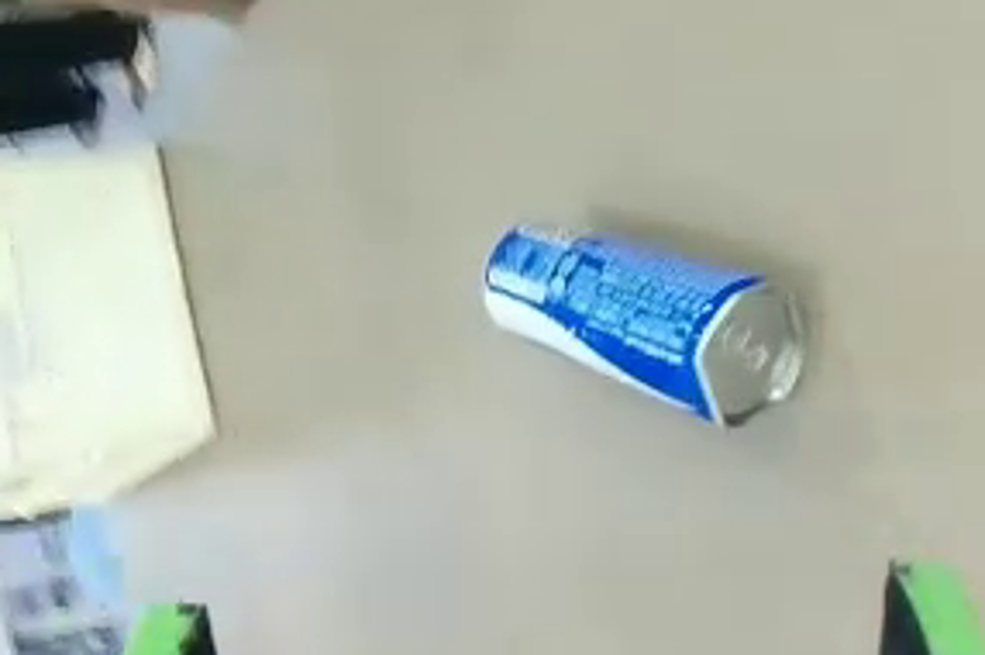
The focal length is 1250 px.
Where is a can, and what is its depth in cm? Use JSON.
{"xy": [645, 318], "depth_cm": 41.0}
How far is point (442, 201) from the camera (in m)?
0.61
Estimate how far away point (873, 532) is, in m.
0.39
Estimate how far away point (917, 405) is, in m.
0.37
